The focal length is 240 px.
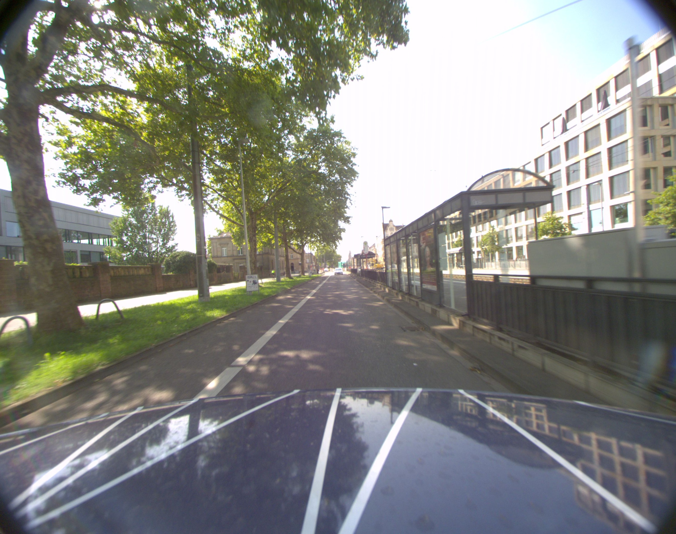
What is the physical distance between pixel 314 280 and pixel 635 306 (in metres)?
28.5

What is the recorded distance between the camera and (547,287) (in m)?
2.94

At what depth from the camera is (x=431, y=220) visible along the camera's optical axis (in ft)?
20.7

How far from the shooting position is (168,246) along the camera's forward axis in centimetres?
3482

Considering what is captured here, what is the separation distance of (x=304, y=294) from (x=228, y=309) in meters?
6.24

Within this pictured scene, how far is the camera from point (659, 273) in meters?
1.91

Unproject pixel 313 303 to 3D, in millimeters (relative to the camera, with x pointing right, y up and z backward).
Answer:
(-1188, -1559, -10910)

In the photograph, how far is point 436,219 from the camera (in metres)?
5.89

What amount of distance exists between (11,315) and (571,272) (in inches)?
786

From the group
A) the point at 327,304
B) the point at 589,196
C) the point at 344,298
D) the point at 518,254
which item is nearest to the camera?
the point at 327,304

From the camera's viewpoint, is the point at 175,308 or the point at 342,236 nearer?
the point at 175,308

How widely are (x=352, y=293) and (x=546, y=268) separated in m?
11.9

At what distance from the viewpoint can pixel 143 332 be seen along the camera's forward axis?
20.6 feet

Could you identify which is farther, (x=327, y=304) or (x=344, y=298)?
(x=344, y=298)

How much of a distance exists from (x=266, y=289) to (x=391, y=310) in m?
11.4

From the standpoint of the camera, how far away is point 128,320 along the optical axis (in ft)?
27.4

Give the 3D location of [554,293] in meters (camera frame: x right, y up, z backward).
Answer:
(2.57, -0.28, -2.84)

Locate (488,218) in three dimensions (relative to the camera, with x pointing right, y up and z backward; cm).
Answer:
(415, 143, -661)

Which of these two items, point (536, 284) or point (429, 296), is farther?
point (429, 296)

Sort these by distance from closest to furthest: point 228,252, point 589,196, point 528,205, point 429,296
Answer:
point 528,205
point 429,296
point 589,196
point 228,252

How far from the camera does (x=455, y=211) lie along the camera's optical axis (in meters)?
5.02

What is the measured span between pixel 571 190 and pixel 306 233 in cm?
4043

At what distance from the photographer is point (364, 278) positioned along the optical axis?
2485cm
